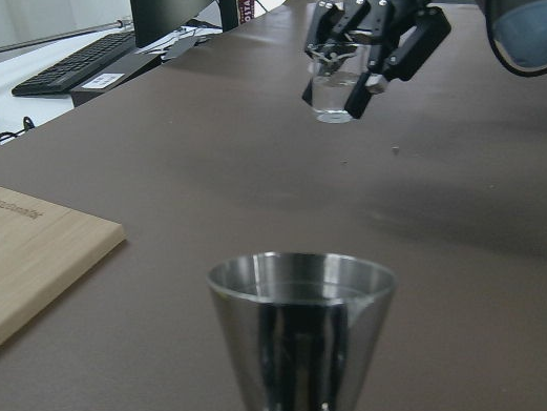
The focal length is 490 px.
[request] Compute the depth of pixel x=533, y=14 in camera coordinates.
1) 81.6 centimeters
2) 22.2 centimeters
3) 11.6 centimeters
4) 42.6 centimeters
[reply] 4
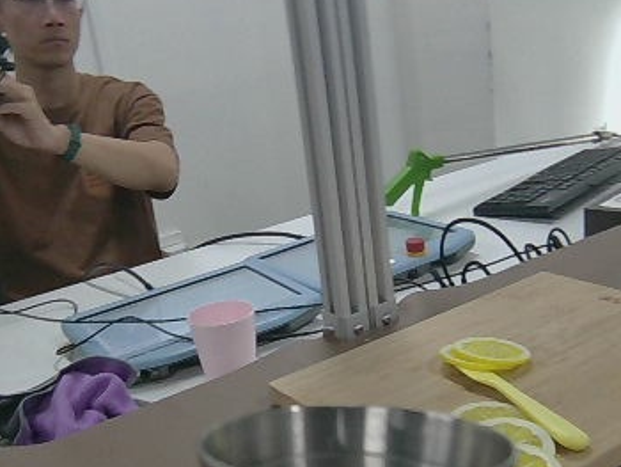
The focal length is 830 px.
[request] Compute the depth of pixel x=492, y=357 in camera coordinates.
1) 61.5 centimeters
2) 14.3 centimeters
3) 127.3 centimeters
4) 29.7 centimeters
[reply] 1
